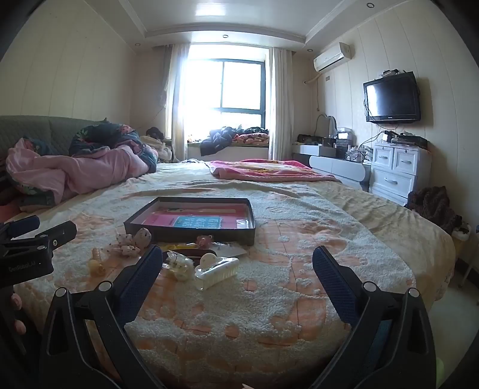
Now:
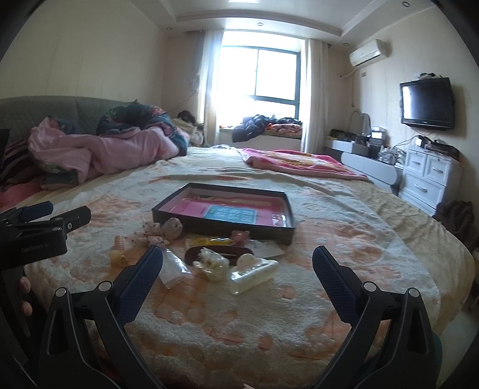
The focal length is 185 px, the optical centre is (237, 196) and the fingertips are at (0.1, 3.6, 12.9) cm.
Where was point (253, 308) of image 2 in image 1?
[218, 301]
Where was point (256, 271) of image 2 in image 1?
[217, 268]
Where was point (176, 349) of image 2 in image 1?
[152, 342]
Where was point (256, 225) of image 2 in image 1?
[219, 229]
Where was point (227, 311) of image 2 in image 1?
[194, 305]
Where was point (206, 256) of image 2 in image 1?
[172, 258]
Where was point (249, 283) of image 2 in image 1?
[212, 280]
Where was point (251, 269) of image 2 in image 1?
[213, 266]
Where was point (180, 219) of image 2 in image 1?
[149, 229]
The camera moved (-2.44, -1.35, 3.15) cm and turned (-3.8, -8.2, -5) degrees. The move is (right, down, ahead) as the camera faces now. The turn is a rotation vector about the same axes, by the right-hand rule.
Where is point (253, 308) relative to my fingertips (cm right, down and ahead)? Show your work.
In image 1: (218, 301)
Lens distortion: too large to triangulate
Depth: about 19.6 cm
Right of the camera: about 2.0 cm
Down from the camera: about 13.8 cm
Offset = (right, down, depth) - fingertips = (2.0, 13.8, 19.6) - (0.1, 3.6, 12.9) = (1.9, 10.2, 6.7) cm
Between the fingers? no
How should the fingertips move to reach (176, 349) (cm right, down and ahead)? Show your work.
In image 1: (152, 342)
Lens distortion: too large to triangulate
Depth: about 13.6 cm
Right of the camera: about -6.4 cm
Down from the camera: about 16.1 cm
Offset = (right, down, depth) - fingertips = (-6.4, 16.1, 13.6) - (0.1, 3.6, 12.9) = (-6.5, 12.5, 0.7) cm
Between the fingers? no
